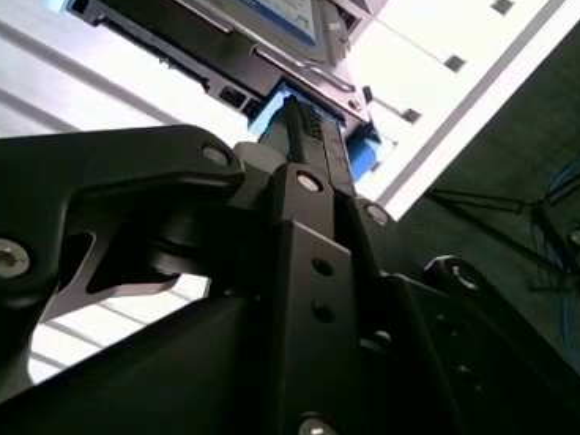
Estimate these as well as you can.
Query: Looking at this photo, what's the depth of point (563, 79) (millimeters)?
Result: 1244 millimeters
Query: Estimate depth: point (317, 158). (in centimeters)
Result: 14.0 centimeters
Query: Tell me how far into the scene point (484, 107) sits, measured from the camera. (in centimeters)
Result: 37.6 centimeters
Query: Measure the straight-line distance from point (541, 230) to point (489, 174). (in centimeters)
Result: 17.0 centimeters
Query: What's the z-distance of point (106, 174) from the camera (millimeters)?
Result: 95 millimeters
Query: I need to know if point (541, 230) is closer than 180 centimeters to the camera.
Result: Yes
